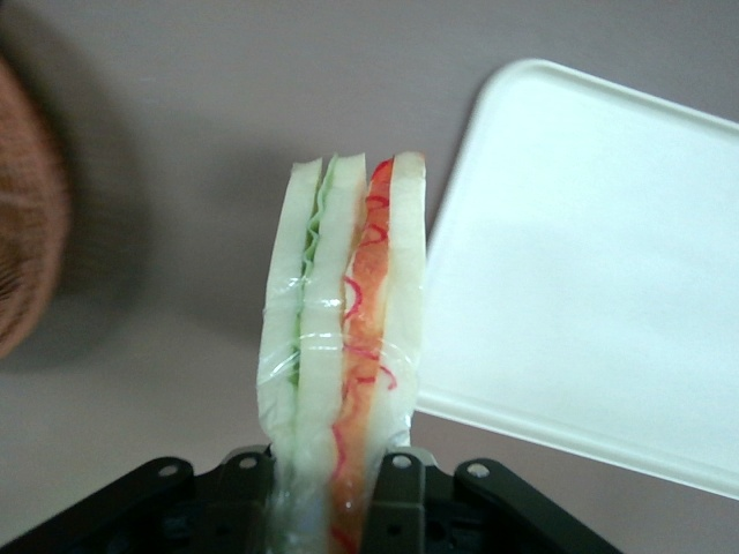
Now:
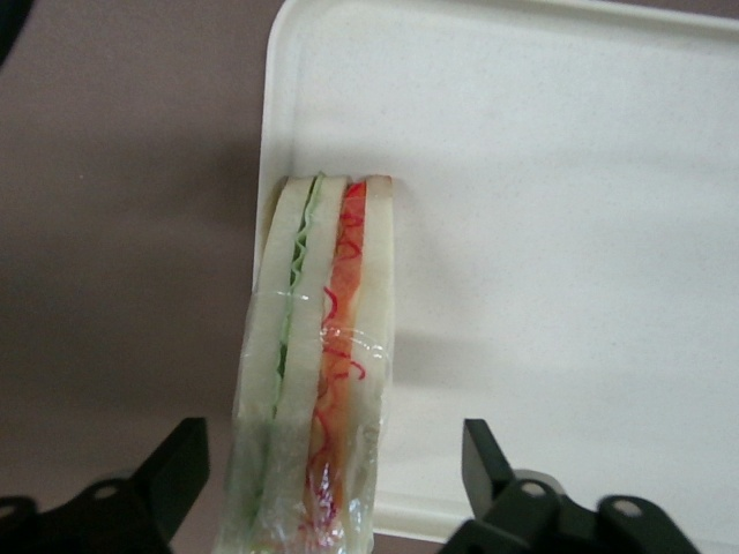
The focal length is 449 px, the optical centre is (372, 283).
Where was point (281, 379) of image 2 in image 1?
moved
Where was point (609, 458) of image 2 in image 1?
[627, 392]
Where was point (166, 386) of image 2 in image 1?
hidden
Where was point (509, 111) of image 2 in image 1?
[611, 156]
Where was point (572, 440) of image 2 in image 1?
[605, 376]
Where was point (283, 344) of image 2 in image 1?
moved
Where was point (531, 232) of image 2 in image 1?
[608, 233]
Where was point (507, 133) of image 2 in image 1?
[607, 169]
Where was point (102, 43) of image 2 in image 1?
[362, 70]
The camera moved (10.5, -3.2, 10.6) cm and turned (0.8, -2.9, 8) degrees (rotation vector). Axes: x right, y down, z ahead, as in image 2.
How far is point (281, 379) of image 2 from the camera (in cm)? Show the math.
Same point in image 1: it moved, so can't triangulate
Depth ≈ 14.9 cm
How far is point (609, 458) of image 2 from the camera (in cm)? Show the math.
Same point in image 1: (627, 392)
Lens distortion: small
Without the rotation = (627, 392) rotated by (-0.8, 2.9, -8) degrees = (673, 363)
Parallax in y = 363 − 458 = -95 px
Pixels from centre = 363 − 283 = 80 px
Depth = (focal length × move down − pixels from centre × move ahead) ÷ parallax = (449 × (-3.2) − 80 × 10.6) ÷ (-95) = (-1436.8 − 848) ÷ (-95) = -2284.8 ÷ (-95) = 24.1 cm
